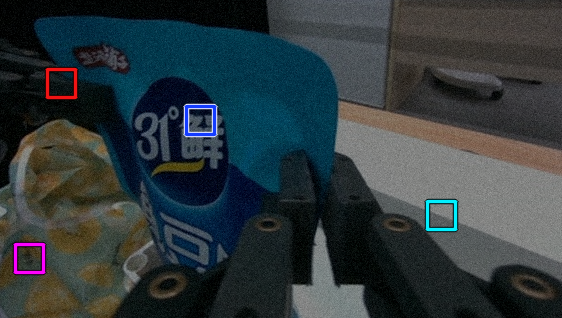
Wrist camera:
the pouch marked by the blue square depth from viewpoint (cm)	15.0
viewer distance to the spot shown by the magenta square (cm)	26.2
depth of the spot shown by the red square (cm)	16.7
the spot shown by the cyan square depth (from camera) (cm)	25.1
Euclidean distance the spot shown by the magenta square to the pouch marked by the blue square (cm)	23.1
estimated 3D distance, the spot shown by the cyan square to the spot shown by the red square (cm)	28.0
